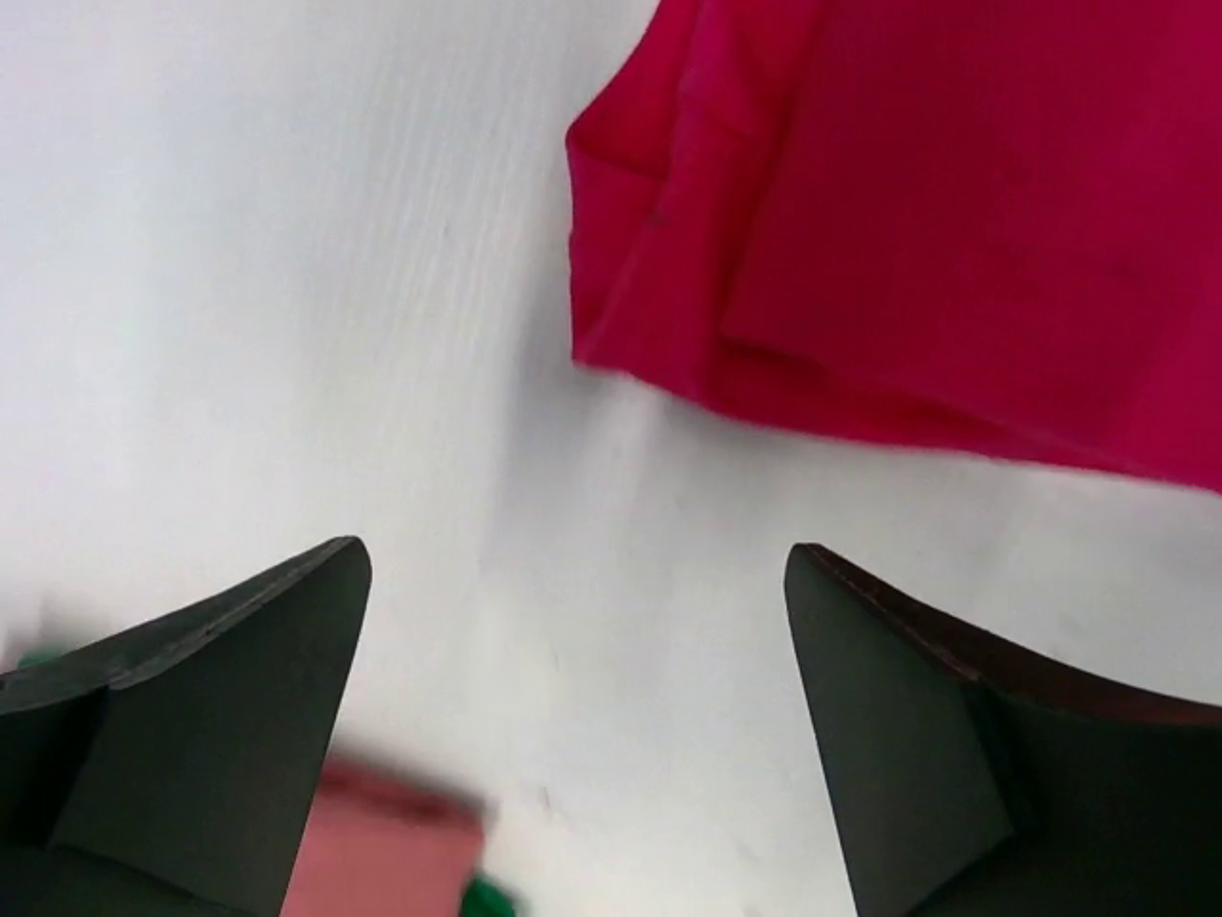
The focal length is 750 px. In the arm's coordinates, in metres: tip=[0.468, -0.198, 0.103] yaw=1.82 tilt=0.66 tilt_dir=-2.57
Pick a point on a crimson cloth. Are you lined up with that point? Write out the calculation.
Crimson cloth: pixel (875, 220)
Spot straight below the gripper: (643, 469)
Gap right in the picture ≈ 0.055 m
Gap up in the picture ≈ 0.065 m
Picture right, in the arm's axes = (cos(yaw), sin(yaw)) = (cos(1.82), sin(1.82)) = (-0.247, 0.969)
Picture up, in the arm's axes = (-sin(yaw), cos(yaw)) = (-0.969, -0.247)
Move = gap right × picture right + gap up × picture up = 0.055 × (-0.247, 0.969) + 0.065 × (-0.969, -0.247) = (-0.077, 0.037) m
Target = tip + move = (0.468, -0.198) + (-0.077, 0.037) = (0.391, -0.161) m
Length of the move = √((-0.077)² + 0.037²) = 0.085 m
Lined up (within 0.02 m)? 0.085 ≥ 0.02, so no
